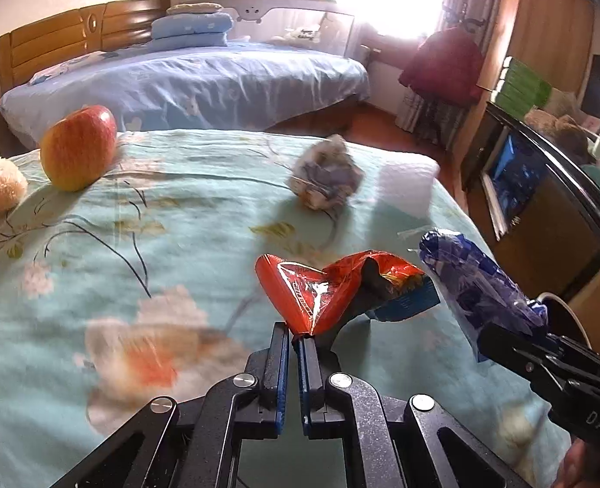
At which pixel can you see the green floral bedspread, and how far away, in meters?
(86, 254), 0.151 meters

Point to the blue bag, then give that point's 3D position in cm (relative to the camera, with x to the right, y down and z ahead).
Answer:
(475, 284), at (10.0, 2.1, 12.8)

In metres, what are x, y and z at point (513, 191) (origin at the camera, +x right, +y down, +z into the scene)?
(0.741, -0.195, 0.700)

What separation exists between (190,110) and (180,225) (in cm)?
41.7

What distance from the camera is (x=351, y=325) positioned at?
0.508 feet

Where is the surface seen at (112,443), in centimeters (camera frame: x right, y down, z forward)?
(-4.8, 5.0, 4.1)

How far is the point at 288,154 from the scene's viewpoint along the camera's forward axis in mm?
290

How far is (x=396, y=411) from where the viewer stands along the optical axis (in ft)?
0.21

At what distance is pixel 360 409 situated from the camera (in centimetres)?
6.2

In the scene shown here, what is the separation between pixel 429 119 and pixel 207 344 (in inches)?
99.63

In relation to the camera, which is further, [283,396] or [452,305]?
[452,305]

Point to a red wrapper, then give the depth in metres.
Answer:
(324, 293), 0.114 metres

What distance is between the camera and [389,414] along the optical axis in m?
0.06

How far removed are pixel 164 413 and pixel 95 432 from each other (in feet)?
0.27

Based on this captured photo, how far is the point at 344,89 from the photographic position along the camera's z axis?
126.4cm

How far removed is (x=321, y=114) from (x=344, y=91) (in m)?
0.28

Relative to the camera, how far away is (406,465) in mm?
50

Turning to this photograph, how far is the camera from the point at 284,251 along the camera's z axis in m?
0.19

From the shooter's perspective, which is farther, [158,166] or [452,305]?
[158,166]

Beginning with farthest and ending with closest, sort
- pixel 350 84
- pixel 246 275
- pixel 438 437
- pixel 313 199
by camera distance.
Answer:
pixel 350 84 > pixel 313 199 > pixel 246 275 > pixel 438 437
